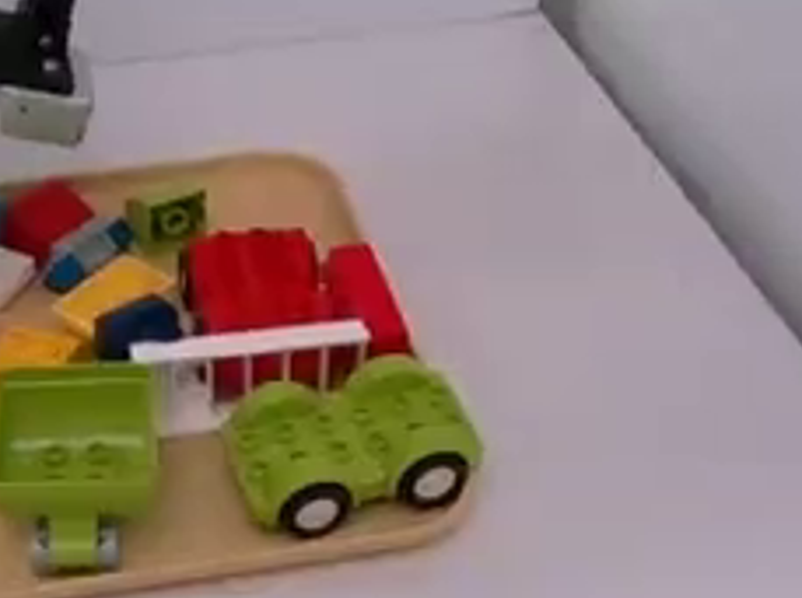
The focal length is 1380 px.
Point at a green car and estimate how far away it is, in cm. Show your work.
Pixel: (316, 459)
Opposite edges: (236, 474), (468, 418)
Apparent span = √((468 - 236)² + (474 - 418)²) = 239 px
Real span ≈ 9.3 cm
Depth = focal length · real span / apparent span = 1380 · 9.3 / 239 = 53.7 cm
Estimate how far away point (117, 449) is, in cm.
52.1
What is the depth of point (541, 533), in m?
0.536
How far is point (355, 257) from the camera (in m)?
0.610
